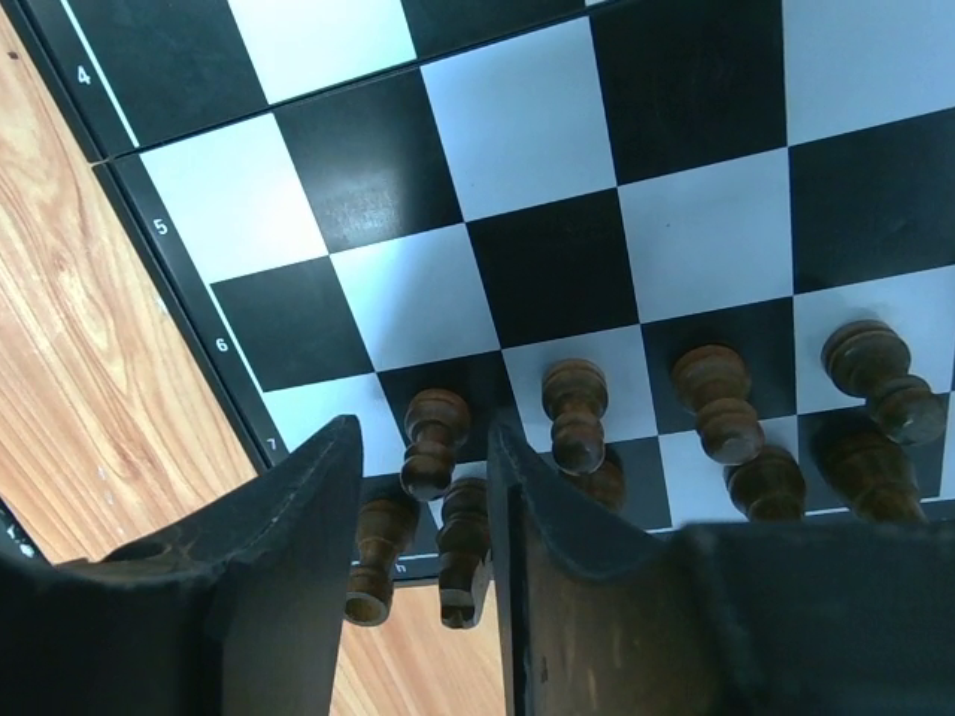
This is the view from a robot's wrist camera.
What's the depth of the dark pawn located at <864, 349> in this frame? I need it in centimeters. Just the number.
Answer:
13.1
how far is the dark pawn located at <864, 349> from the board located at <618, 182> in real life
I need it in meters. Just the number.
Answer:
0.062
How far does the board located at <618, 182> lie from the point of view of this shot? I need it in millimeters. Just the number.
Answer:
126
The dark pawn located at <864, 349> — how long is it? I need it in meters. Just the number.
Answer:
0.028
